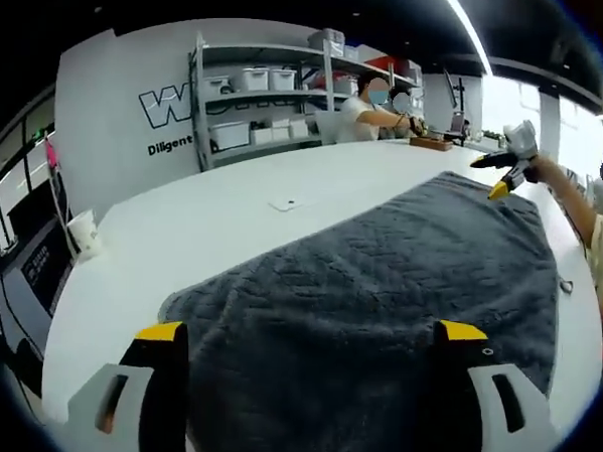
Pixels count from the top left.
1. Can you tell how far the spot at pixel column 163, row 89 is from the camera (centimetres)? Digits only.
163.4
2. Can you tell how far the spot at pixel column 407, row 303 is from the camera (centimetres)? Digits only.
15.2
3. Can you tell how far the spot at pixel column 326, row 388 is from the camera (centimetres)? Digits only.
10.1
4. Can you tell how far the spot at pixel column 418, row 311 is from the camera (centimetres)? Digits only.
14.2
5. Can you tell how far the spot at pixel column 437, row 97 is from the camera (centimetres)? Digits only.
410.4
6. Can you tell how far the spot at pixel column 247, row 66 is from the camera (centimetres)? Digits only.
207.5
